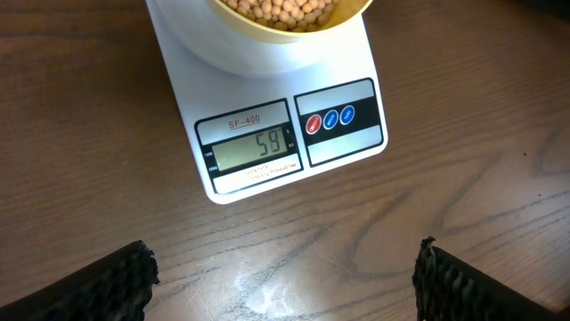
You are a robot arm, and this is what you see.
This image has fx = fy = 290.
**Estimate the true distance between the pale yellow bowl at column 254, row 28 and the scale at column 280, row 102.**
7.1 centimeters.

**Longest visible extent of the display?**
5.1 centimeters.

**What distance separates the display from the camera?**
20.6 centimeters.

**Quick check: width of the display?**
1.8 centimeters.

